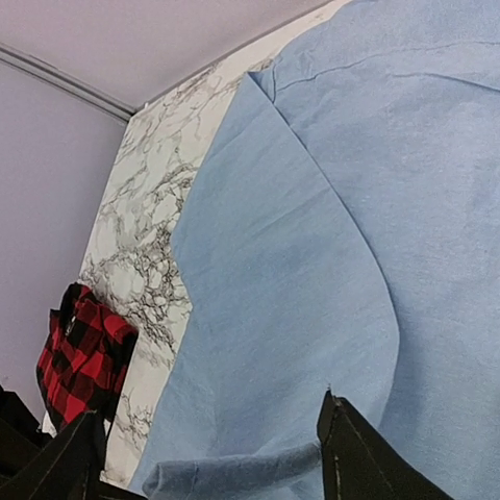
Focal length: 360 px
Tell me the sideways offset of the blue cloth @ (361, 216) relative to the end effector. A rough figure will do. Best guess: 11 centimeters to the right.
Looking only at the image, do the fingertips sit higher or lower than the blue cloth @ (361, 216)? In the image, the fingertips appear lower than the blue cloth @ (361, 216).
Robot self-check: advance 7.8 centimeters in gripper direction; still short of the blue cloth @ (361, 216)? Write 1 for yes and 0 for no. 1
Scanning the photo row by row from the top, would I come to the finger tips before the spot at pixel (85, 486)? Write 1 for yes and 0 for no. 1.
